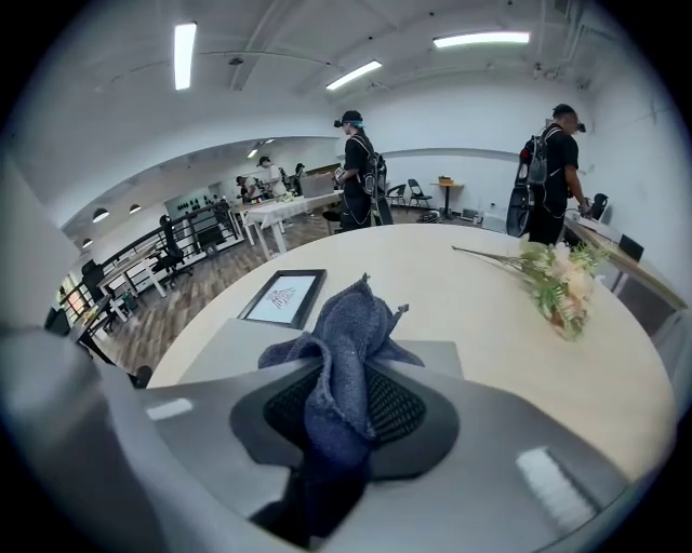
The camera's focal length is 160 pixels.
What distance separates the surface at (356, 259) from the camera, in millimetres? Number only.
381

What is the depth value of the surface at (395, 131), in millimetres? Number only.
3097

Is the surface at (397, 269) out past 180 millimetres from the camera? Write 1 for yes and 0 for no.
1

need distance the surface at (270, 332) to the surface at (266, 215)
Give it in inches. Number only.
56.1

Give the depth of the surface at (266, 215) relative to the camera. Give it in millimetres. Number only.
1295

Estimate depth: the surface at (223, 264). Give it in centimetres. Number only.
241.6

